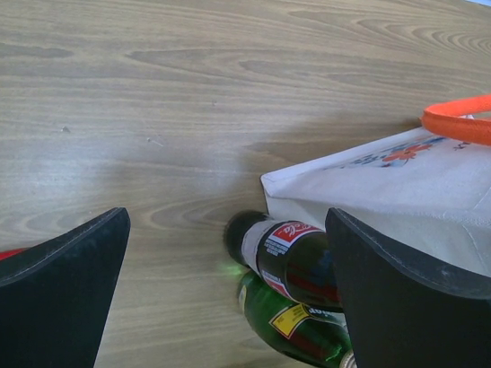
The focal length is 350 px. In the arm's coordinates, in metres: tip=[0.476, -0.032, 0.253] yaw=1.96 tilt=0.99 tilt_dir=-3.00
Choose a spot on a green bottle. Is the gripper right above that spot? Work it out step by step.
Green bottle: at (284, 323)
Where the gripper would land: (158, 203)
Error right in the picture ≈ 0.090 m
Error up in the picture ≈ -0.097 m
Picture right, in the arm's axes = (cos(yaw), sin(yaw)) = (cos(1.96), sin(1.96)) = (-0.379, 0.925)
Picture up, in the arm's axes = (-sin(yaw), cos(yaw)) = (-0.925, -0.379)
Move = error right · picture right + error up · picture up = 0.090 · (-0.379, 0.925) + (-0.097) · (-0.925, -0.379) = (0.056, 0.120) m
Target = tip + move = (0.476, -0.032) + (0.056, 0.120) = (0.532, 0.088) m
Distance to move = √(0.056² + 0.120²) = 0.132 m
Lined up (within 0.02 m)? 0.132 ≥ 0.02, so no
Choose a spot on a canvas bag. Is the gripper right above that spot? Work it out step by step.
Canvas bag: at (445, 196)
Where the gripper would land: (158, 203)
Error right in the picture ≈ 0.139 m
Error up in the picture ≈ 0.008 m
Picture right, in the arm's axes = (cos(yaw), sin(yaw)) = (cos(1.96), sin(1.96)) = (-0.379, 0.925)
Picture up, in the arm's axes = (-sin(yaw), cos(yaw)) = (-0.925, -0.379)
Move = error right · picture right + error up · picture up = 0.139 · (-0.379, 0.925) + 0.008 · (-0.925, -0.379) = (-0.060, 0.126) m
Target = tip + move = (0.476, -0.032) + (-0.060, 0.126) = (0.416, 0.094) m
Distance to move = √((-0.060)² + 0.126²) = 0.140 m
Lined up (within 0.02 m)? 0.140 ≥ 0.02, so no
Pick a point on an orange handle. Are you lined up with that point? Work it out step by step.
Orange handle: at (441, 118)
Where the gripper would land: (158, 203)
Error right in the picture ≈ 0.200 m
Error up in the picture ≈ 0.069 m
Picture right, in the arm's axes = (cos(yaw), sin(yaw)) = (cos(1.96), sin(1.96)) = (-0.379, 0.925)
Picture up, in the arm's axes = (-sin(yaw), cos(yaw)) = (-0.925, -0.379)
Move = error right · picture right + error up · picture up = 0.200 · (-0.379, 0.925) + 0.069 · (-0.925, -0.379) = (-0.140, 0.159) m
Target = tip + move = (0.476, -0.032) + (-0.140, 0.159) = (0.336, 0.127) m
Distance to move = √((-0.140)² + 0.159²) = 0.212 m
Lined up (within 0.02 m)? 0.212 ≥ 0.02, so no
